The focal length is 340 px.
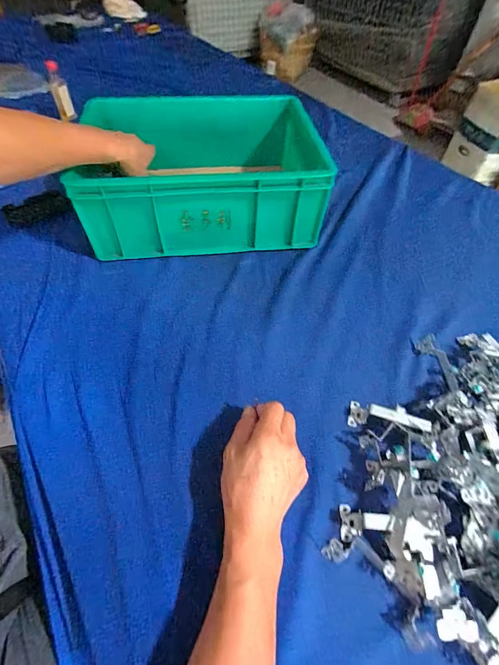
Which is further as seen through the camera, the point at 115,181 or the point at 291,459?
the point at 115,181

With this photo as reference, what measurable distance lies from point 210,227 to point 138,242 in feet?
0.411

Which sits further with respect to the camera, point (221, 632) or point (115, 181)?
point (115, 181)

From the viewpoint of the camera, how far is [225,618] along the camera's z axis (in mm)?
266

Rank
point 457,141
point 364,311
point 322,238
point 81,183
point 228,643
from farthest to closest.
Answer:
point 457,141, point 322,238, point 364,311, point 81,183, point 228,643

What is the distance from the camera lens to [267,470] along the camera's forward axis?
12.61 inches

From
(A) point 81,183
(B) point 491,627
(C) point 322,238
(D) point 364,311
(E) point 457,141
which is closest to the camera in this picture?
(B) point 491,627

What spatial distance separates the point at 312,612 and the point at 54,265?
23.69 inches

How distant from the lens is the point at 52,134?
15.45 inches

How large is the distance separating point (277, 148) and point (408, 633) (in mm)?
836

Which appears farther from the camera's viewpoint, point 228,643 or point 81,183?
point 81,183

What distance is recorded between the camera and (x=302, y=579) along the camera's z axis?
1.087ft

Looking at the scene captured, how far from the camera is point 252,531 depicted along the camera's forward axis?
29.9cm

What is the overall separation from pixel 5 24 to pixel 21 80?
273 mm

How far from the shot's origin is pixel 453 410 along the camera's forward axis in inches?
15.90

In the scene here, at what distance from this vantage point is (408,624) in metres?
0.298

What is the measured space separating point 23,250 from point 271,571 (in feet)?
1.993

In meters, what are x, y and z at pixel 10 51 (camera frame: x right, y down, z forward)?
(-0.746, -0.877, 1.048)

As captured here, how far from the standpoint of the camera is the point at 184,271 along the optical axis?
56.6cm

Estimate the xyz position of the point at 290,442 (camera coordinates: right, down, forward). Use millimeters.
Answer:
(43, 113, 348)

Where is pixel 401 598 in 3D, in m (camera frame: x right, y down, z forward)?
(0.142, 0.247, 0.313)

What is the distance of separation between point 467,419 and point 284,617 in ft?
0.951

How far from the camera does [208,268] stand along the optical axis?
22.49 inches
